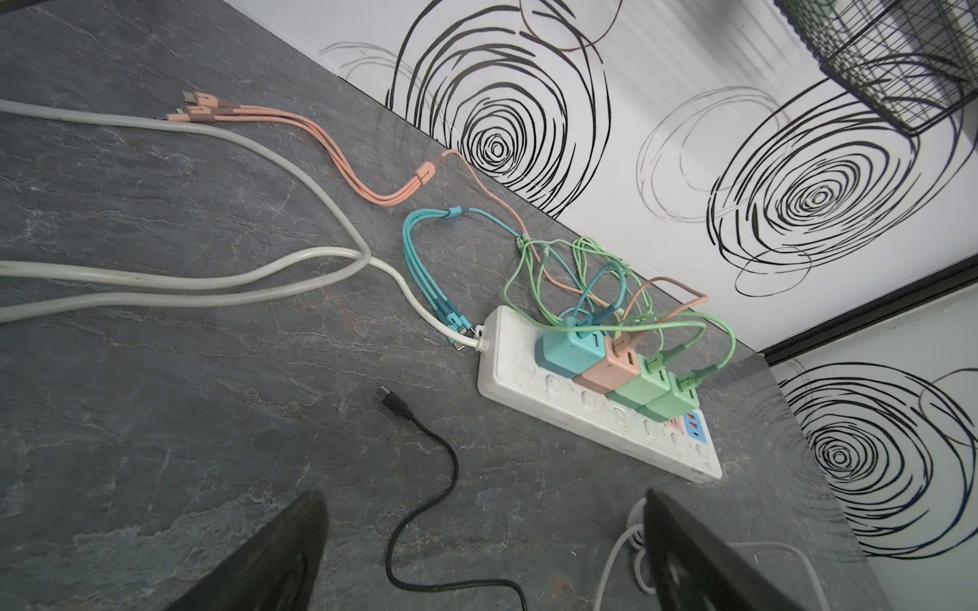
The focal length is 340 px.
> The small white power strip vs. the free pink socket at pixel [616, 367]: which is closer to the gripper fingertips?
small white power strip
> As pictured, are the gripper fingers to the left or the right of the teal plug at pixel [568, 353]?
left
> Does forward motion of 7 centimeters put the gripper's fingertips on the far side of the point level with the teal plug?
no
